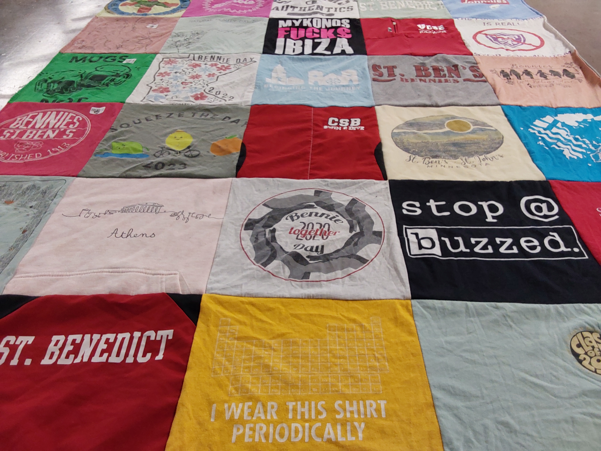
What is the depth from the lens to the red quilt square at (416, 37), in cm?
165.8
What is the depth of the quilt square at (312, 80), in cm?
140.8
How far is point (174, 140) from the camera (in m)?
1.154
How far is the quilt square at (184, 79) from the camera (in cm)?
141.9
